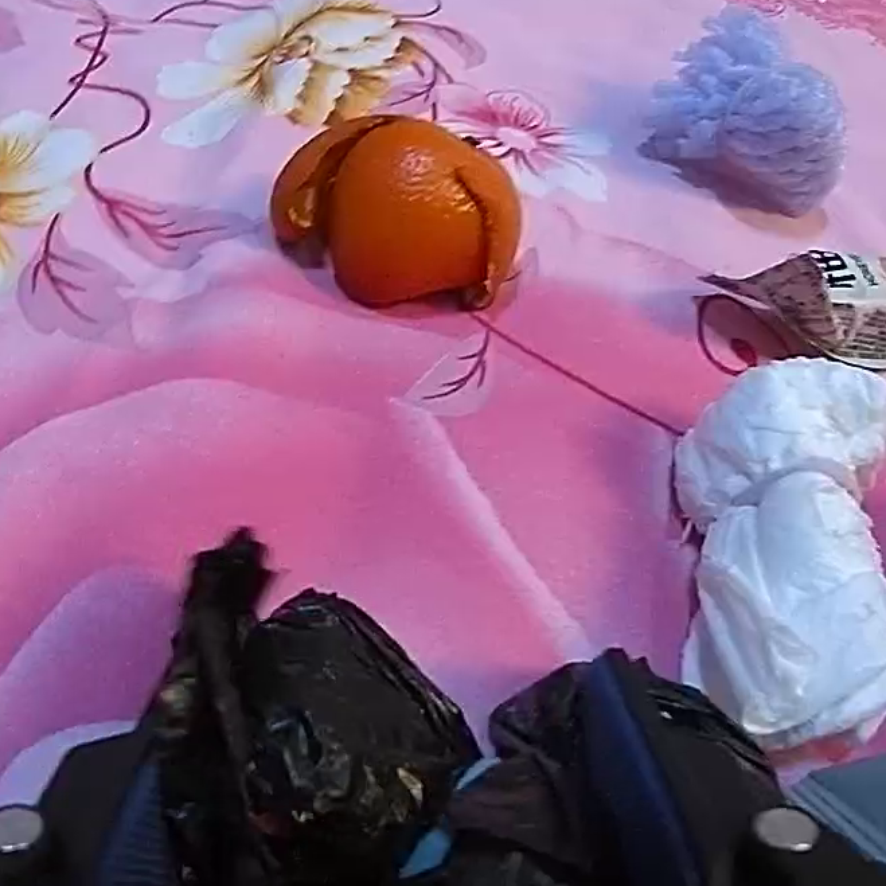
Query: Set the gripper width for the orange: how wide is it?
[A] 120 mm
[B] 60 mm
Result: B
Query: Depth reading at the orange?
[A] 184 mm
[B] 1040 mm
[C] 583 mm
[D] 327 mm
Result: A
